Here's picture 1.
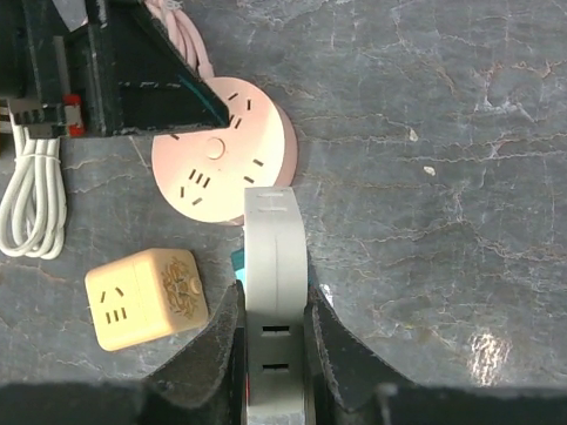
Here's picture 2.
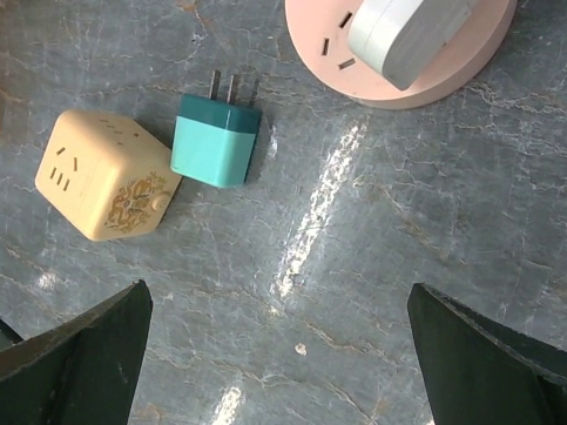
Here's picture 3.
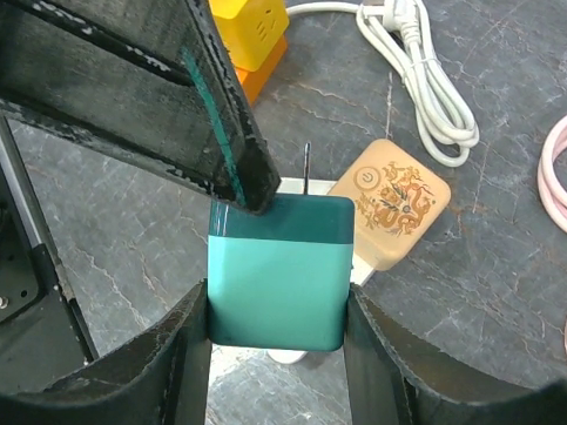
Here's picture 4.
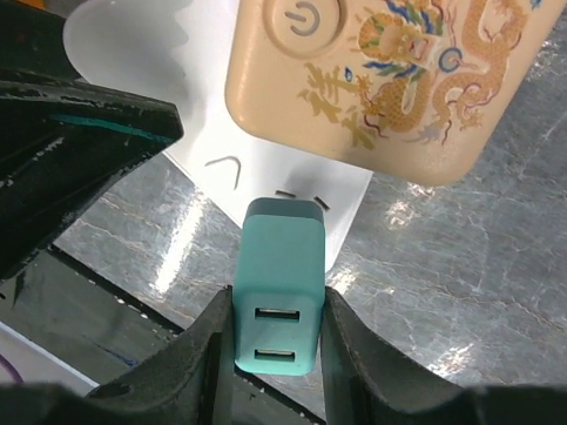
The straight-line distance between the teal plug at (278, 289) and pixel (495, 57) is 7.6 centimeters.
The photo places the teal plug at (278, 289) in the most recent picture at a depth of 12.5 centimeters.
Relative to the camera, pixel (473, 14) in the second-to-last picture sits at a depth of 39.8 centimeters.
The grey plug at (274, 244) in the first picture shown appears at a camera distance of 12.1 centimeters.
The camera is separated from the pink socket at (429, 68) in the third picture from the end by 19.4 centimeters.
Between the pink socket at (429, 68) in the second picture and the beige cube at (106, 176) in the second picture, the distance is 16.8 centimeters.
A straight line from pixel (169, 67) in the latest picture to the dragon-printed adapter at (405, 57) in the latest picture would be 9.5 centimeters long.
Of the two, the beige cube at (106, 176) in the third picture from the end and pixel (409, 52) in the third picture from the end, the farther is the beige cube at (106, 176) in the third picture from the end.
